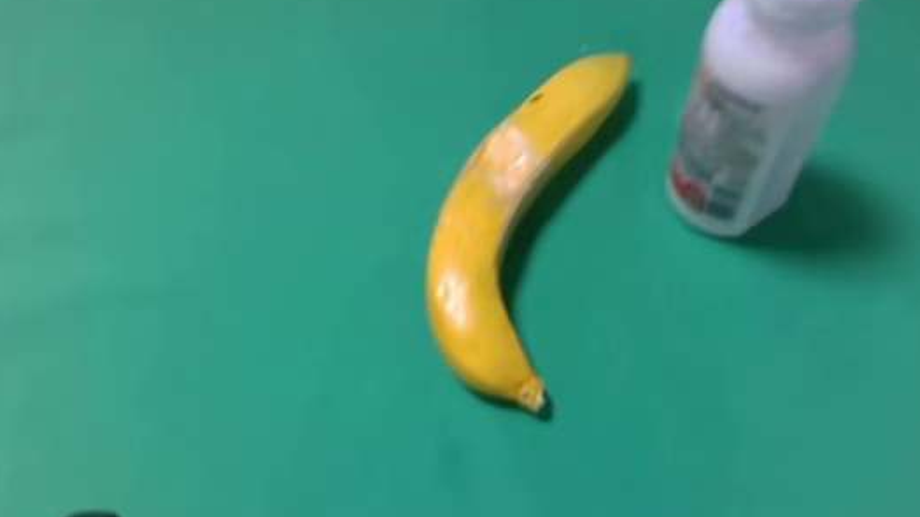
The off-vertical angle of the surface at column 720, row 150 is 0°.
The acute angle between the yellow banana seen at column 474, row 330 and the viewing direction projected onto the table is 16°.
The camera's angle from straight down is 29°.
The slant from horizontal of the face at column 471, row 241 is 3°.
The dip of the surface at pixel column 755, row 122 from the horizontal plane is 87°.
